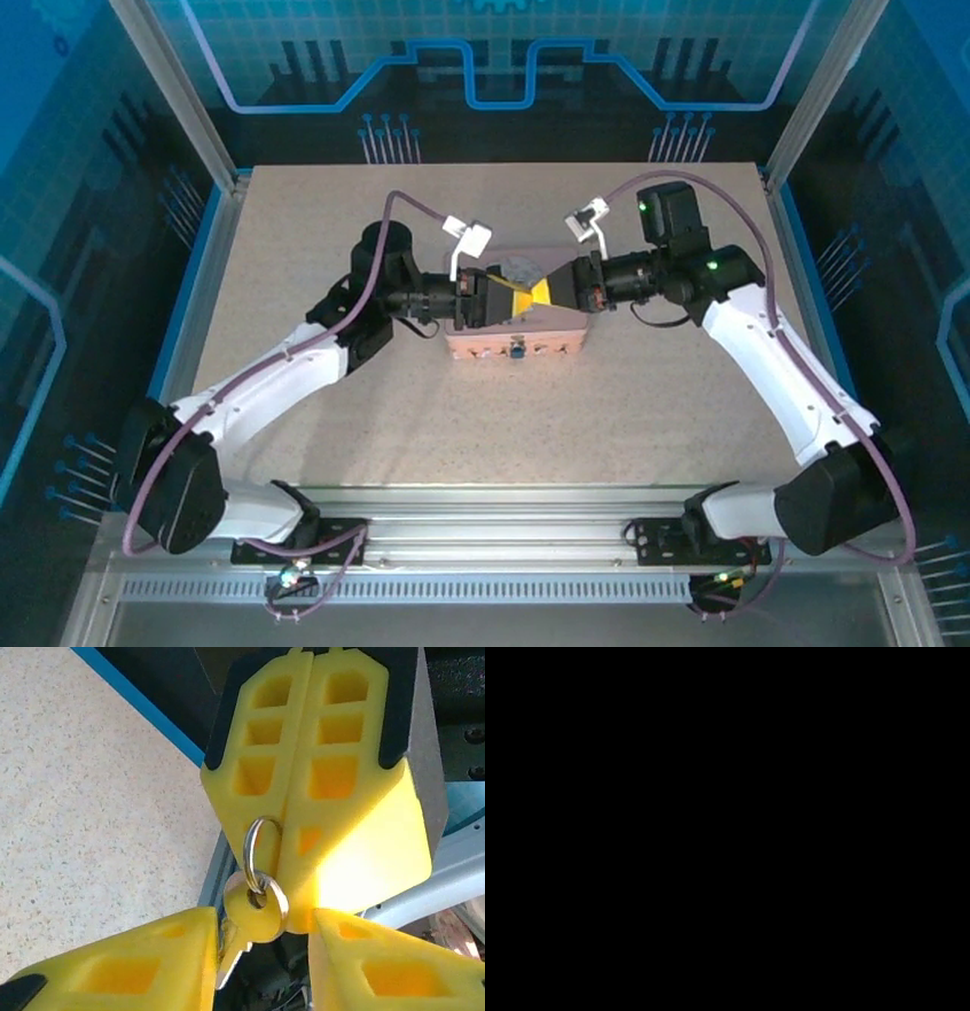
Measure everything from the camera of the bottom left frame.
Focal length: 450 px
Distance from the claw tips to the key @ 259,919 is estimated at 0.6 cm.
